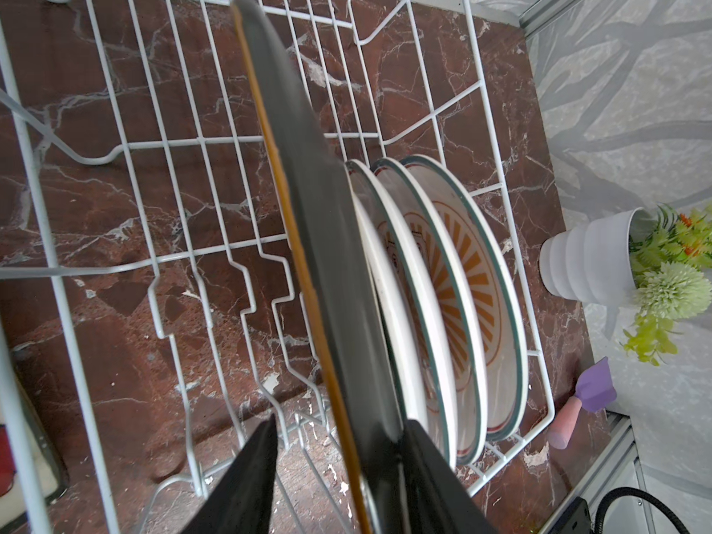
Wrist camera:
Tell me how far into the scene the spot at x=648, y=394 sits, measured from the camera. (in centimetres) 58.2
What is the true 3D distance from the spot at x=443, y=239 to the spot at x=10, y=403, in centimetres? 18.1
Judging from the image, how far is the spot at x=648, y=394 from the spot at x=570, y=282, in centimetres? 32.0
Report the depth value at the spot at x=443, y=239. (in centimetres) 13.8
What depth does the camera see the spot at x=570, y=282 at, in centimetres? 45.9
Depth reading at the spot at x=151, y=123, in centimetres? 22.9
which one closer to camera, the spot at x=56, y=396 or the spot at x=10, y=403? spot at x=10, y=403
